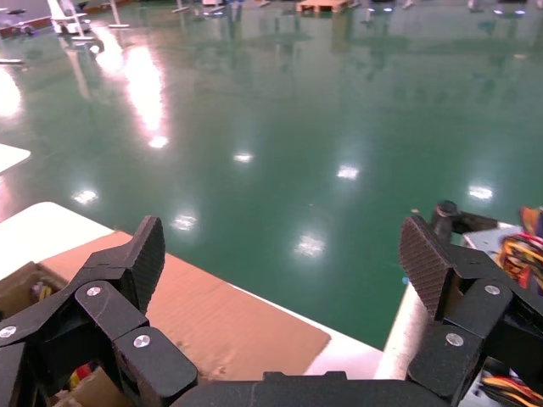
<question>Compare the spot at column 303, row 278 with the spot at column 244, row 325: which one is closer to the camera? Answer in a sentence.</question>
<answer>Looking at the spot at column 303, row 278 and the spot at column 244, row 325, what sits nearer the lens is the spot at column 244, row 325.</answer>
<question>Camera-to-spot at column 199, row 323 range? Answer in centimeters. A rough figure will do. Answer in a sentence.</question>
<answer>The spot at column 199, row 323 sits 42 centimetres from the camera.</answer>
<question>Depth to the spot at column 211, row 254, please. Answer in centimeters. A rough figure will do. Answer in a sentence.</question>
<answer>From where the picture was taken, the spot at column 211, row 254 is about 178 centimetres away.</answer>
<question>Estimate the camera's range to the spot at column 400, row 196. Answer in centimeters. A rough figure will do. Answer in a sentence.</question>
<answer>The camera is separated from the spot at column 400, row 196 by 205 centimetres.</answer>
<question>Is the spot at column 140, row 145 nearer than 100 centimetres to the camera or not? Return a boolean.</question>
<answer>false</answer>
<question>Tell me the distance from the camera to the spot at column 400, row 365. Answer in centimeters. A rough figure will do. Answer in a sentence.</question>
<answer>The picture puts the spot at column 400, row 365 at a depth of 35 centimetres.</answer>
